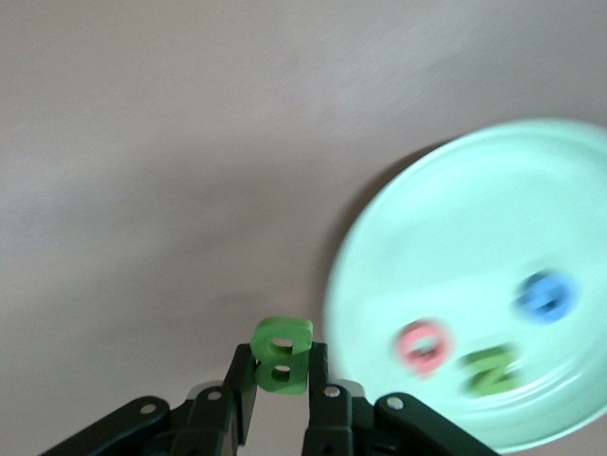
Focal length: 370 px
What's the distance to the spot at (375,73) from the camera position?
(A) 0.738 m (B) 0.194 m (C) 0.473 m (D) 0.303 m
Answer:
(B) 0.194 m
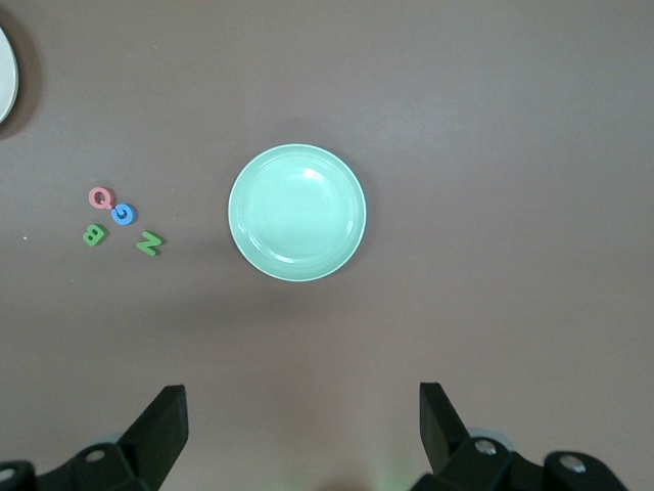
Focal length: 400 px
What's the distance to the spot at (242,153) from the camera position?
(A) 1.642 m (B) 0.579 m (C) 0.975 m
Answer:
(B) 0.579 m
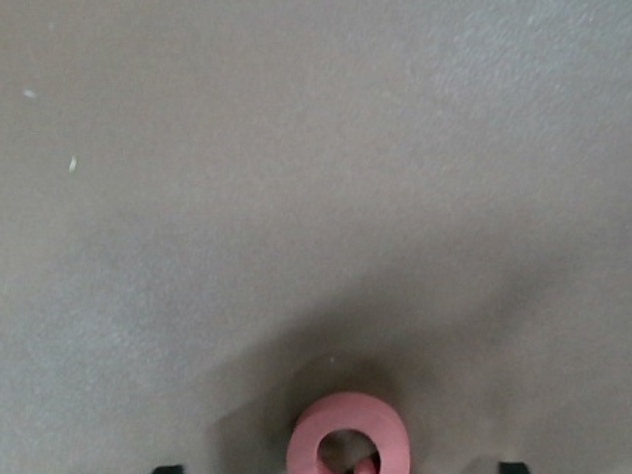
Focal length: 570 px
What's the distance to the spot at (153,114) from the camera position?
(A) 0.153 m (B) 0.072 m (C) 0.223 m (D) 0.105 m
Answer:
(A) 0.153 m
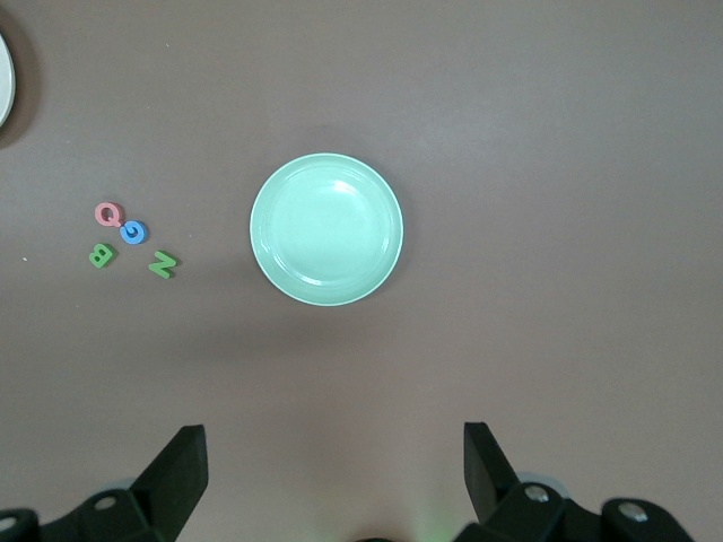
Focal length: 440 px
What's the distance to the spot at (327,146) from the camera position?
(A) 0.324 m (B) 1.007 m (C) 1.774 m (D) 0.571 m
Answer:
(D) 0.571 m
